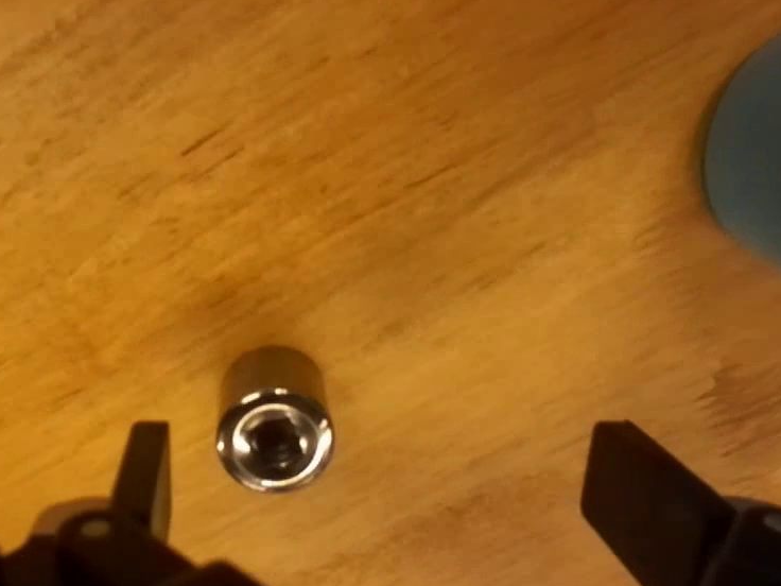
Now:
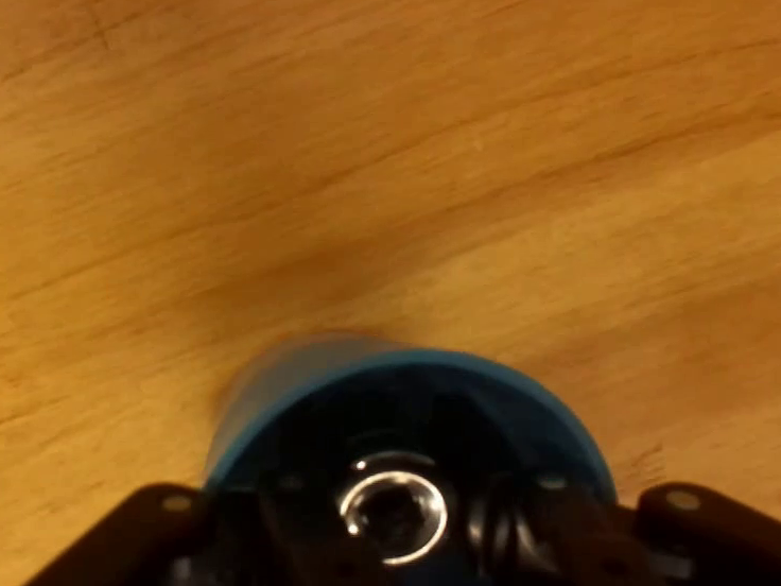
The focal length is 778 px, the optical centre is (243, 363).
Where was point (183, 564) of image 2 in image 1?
on the gripper
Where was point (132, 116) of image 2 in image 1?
out of view
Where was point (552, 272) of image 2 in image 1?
out of view
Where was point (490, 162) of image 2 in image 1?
out of view
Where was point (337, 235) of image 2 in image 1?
out of view
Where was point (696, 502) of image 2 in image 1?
on the gripper
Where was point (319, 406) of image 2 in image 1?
moved
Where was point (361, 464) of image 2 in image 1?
moved
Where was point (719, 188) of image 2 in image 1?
out of view
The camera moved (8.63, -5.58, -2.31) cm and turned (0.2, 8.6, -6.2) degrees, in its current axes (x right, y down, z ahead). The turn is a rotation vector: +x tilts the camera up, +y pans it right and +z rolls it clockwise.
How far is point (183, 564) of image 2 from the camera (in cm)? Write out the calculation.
Same point in image 1: it moves with the camera, so can't triangulate
Depth: about 11.1 cm
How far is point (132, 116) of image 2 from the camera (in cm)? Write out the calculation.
Same point in image 1: out of view, so can't triangulate
Depth: about 18.7 cm
